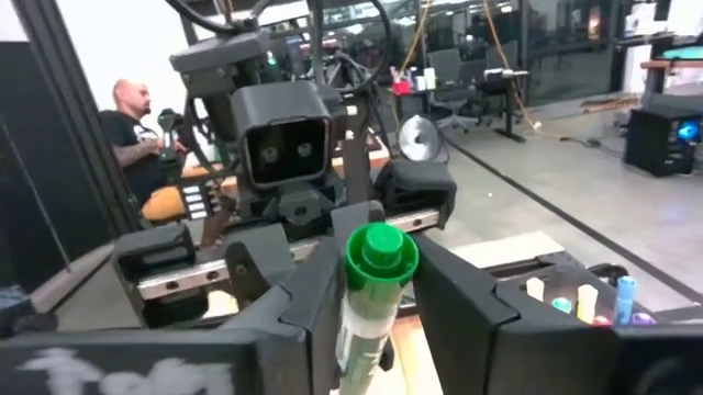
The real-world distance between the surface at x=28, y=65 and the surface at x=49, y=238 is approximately 1.33 m.
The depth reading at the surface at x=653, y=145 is 2.84 m.
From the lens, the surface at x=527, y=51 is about 4.72 m away.
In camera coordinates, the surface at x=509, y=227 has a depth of 2.52 m.
